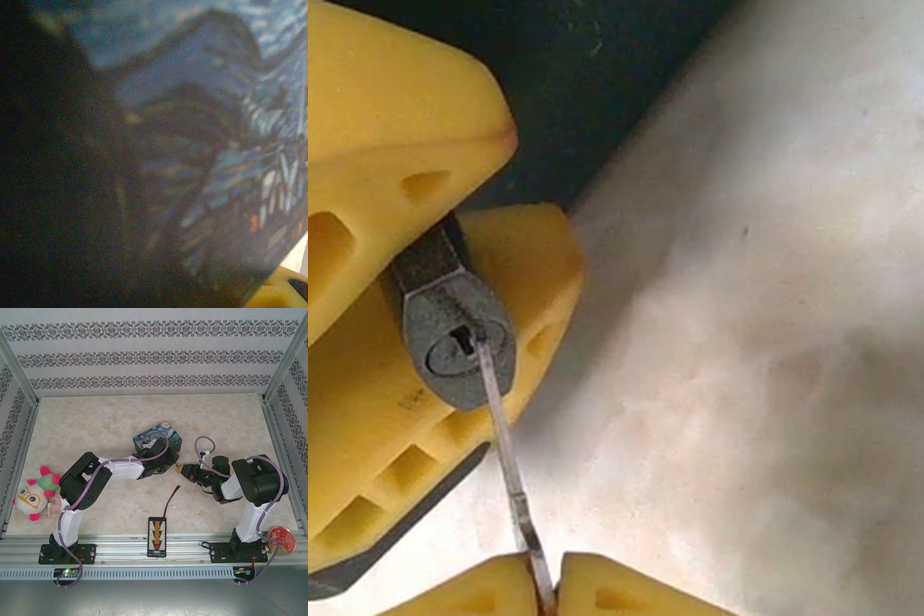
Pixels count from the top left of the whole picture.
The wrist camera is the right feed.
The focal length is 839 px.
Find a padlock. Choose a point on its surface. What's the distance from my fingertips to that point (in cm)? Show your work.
Where the fingertips would meet: pixel (541, 602), depth ≈ 9.3 cm
Padlock: pixel (430, 296), depth ≈ 9.9 cm
Forward = object depth - fingertip depth = 9.9 - 9.3 = 0.6 cm
Right of the fingertips ≈ -1.3 cm
Down from the fingertips ≈ -3.4 cm
Total distance = √(forward² + right² + down²) = √(0.6² + (-1.3)² + (-3.4)²) = 3.7 cm
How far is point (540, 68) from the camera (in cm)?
13.3
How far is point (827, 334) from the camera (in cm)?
10.4
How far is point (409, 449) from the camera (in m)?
0.122
